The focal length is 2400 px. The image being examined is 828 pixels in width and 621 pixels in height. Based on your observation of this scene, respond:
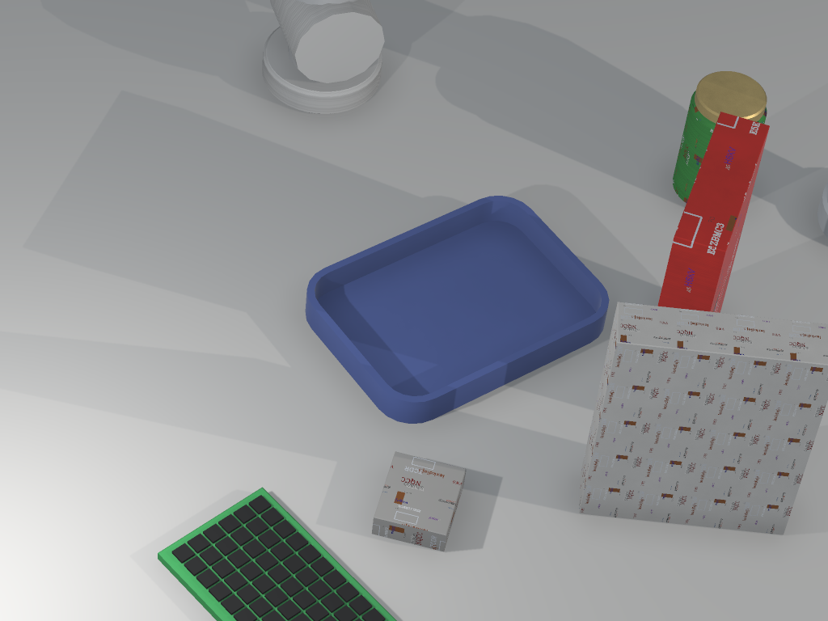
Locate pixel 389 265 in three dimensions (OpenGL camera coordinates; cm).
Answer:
(-2.7, 4.9, -260.8)

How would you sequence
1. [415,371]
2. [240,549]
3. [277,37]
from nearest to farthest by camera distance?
[240,549] → [415,371] → [277,37]

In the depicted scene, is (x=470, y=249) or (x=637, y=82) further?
(x=637, y=82)

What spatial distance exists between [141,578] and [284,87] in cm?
68.0

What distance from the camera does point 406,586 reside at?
233.2cm

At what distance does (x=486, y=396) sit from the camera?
2.500 meters

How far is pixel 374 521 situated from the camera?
2.353 metres

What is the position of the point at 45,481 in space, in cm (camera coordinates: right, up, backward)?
(-36.5, -16.9, -238.0)

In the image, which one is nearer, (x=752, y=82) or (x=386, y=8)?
(x=752, y=82)

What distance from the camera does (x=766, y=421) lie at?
7.484 ft

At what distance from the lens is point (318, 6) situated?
2674 mm

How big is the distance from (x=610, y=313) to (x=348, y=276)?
0.936 feet

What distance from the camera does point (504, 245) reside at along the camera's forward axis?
2642mm

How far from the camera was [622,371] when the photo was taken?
224.2 cm

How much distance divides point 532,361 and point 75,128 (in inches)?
23.72

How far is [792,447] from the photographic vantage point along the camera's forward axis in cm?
230.7

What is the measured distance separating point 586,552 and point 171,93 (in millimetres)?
769
